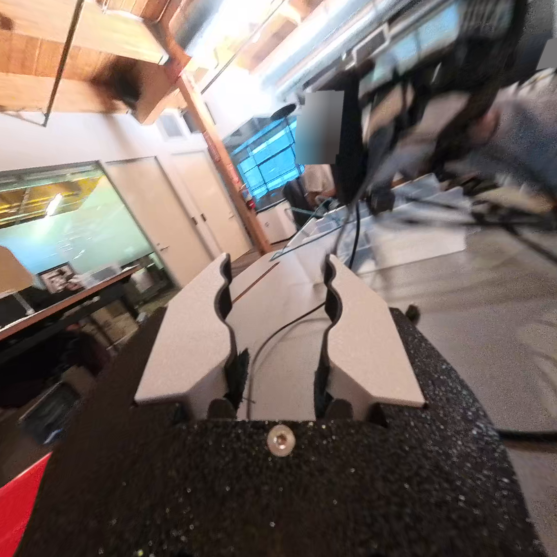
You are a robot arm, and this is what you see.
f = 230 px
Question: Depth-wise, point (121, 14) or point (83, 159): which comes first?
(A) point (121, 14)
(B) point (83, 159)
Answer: A

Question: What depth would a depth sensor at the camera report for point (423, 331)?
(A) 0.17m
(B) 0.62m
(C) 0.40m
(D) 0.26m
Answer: D

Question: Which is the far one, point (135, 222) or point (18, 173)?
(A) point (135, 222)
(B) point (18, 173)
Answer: A

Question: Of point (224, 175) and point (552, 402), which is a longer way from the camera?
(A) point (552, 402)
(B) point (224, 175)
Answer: B

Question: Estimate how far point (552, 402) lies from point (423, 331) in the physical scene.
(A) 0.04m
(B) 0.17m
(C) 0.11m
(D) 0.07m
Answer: C

